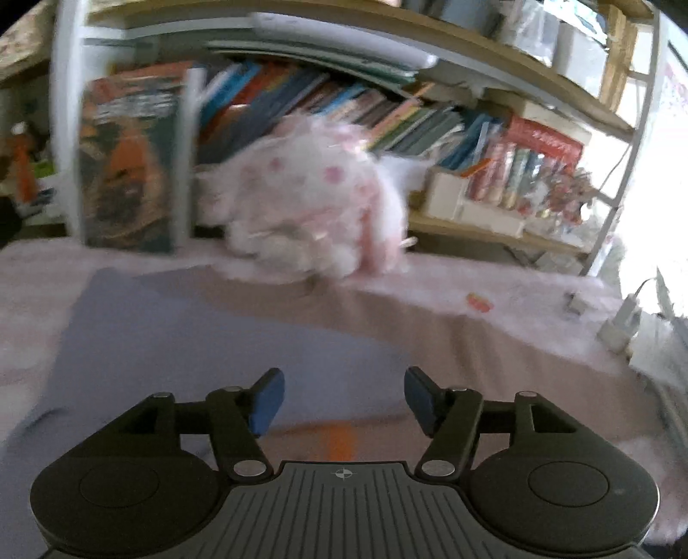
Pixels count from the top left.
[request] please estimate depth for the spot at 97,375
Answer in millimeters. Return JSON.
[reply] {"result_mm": 192}
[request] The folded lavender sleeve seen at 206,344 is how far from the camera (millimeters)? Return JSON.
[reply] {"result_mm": 246}
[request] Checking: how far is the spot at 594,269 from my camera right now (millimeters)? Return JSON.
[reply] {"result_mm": 516}
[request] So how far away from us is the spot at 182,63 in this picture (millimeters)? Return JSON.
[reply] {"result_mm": 247}
